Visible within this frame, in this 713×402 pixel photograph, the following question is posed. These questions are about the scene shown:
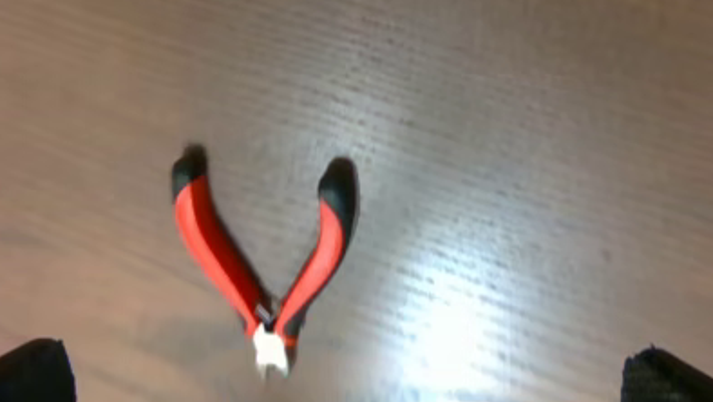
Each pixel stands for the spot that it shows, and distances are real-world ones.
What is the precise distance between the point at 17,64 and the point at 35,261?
0.10 metres

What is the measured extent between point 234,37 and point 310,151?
49 millimetres

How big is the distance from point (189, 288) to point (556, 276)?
0.15 meters

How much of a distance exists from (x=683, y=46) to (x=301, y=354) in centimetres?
19.1

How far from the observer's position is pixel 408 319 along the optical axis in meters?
0.24

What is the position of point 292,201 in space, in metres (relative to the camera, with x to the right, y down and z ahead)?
(-0.025, 0.000, 0.231)

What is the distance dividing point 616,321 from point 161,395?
21.6 centimetres

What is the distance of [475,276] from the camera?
0.749 ft

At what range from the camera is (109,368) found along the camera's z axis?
299mm

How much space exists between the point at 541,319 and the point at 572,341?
1.5cm

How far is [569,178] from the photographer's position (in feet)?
0.67

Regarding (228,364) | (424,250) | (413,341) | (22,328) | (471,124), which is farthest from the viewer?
(22,328)

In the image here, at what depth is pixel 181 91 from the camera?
0.22 m

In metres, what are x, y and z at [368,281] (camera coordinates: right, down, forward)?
(0.005, 0.032, 0.240)

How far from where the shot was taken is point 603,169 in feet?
0.65

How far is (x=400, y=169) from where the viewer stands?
8.45 inches

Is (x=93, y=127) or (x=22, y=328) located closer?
(x=93, y=127)

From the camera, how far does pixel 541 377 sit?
0.799ft

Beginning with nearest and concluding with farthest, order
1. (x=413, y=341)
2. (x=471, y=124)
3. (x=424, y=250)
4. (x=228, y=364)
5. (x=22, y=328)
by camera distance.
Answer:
1. (x=471, y=124)
2. (x=424, y=250)
3. (x=413, y=341)
4. (x=228, y=364)
5. (x=22, y=328)

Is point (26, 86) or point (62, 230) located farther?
point (62, 230)

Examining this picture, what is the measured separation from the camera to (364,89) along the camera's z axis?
0.670 ft

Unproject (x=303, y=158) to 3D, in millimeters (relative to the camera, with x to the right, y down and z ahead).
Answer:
(-20, -16, 221)

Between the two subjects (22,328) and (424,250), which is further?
(22,328)
